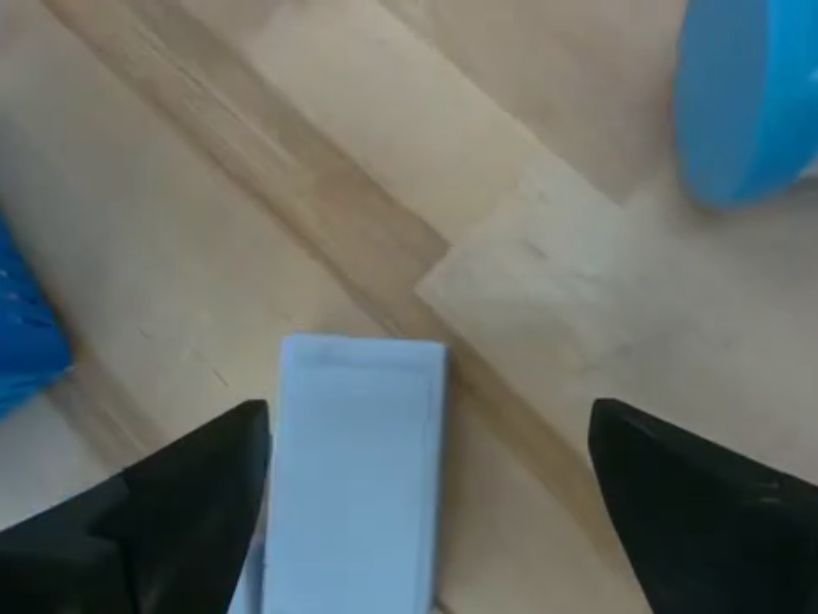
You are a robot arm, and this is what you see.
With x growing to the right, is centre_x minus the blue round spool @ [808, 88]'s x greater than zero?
no
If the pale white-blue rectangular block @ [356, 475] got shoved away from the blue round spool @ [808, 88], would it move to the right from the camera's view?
no
